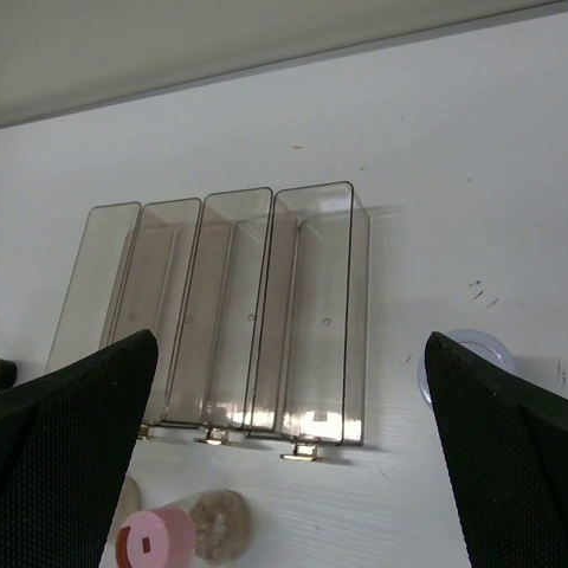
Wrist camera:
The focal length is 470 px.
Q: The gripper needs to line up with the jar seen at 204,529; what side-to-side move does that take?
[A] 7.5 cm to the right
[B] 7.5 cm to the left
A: B
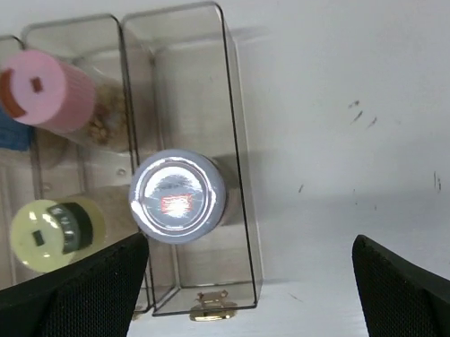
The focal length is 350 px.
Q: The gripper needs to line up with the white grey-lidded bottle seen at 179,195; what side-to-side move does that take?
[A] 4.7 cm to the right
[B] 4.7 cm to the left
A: B
